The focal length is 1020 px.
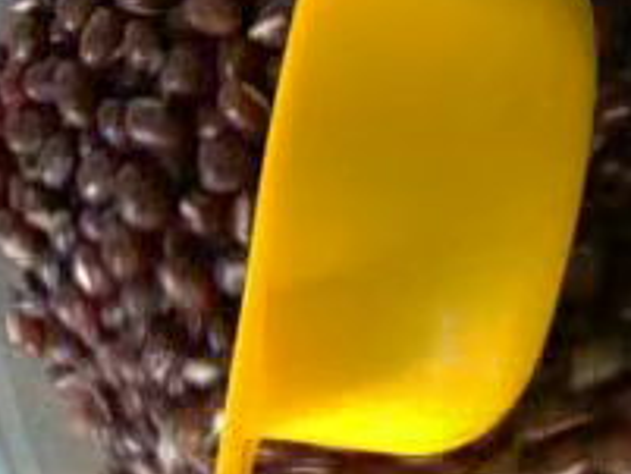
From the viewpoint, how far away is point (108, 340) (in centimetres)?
13.7

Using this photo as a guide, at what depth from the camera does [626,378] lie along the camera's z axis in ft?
0.372

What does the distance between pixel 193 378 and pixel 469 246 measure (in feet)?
0.159

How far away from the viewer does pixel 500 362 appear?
0.101 metres

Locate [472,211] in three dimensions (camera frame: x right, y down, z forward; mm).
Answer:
(15, -2, 98)

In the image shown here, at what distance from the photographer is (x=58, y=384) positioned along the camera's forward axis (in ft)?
0.478

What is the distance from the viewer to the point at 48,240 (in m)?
0.137

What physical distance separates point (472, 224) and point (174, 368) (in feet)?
0.170

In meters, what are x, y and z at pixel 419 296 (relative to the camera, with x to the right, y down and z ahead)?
(0.010, 0.006, 0.098)

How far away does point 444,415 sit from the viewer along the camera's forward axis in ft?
0.335

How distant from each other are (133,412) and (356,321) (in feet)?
0.177

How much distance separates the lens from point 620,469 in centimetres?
11.6

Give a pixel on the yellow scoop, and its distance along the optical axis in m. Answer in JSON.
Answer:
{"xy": [415, 171], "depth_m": 0.096}

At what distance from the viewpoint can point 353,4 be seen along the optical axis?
9.6 cm
